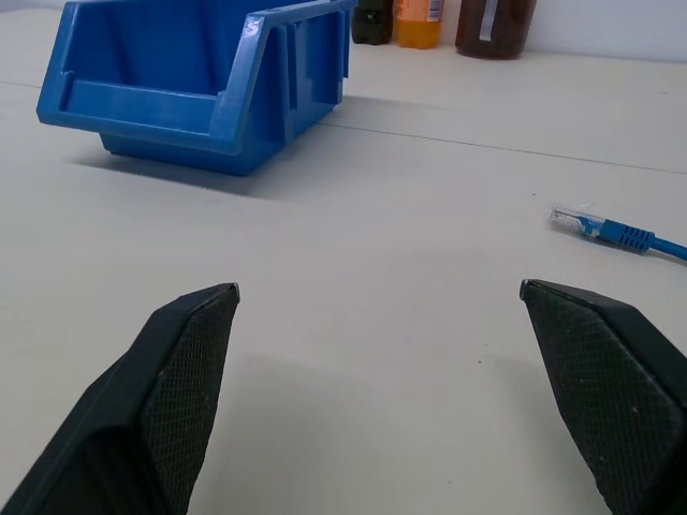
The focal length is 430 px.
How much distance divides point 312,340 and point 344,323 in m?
0.014

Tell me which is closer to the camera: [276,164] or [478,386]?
[478,386]

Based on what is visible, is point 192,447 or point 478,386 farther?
point 478,386

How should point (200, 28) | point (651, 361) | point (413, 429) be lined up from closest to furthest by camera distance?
point (651, 361) < point (413, 429) < point (200, 28)

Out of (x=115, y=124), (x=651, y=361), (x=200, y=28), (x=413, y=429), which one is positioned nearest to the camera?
(x=651, y=361)

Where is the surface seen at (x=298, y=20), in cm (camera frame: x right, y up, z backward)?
(-2.3, 13.2, -23.2)

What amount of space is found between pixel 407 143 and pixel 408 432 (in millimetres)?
219

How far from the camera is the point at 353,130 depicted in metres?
0.307

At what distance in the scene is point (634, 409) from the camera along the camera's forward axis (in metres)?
0.063

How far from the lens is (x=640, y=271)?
0.178 meters

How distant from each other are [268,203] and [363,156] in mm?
81

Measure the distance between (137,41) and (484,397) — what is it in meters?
0.285

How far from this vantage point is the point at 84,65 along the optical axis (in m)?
0.231

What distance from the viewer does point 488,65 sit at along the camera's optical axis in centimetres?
49.4

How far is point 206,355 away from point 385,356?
0.224ft

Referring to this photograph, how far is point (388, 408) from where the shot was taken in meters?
0.119

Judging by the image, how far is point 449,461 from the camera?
107 millimetres

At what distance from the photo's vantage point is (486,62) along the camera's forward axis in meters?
0.503

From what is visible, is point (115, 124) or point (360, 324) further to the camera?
point (115, 124)

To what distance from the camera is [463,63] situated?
1.628 ft

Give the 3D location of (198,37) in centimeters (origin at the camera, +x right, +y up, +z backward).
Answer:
(-10.6, 16.7, -31.3)

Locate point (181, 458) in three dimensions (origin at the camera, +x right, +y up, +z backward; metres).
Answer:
(-0.025, -0.032, -0.067)

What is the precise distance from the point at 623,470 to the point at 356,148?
241 mm
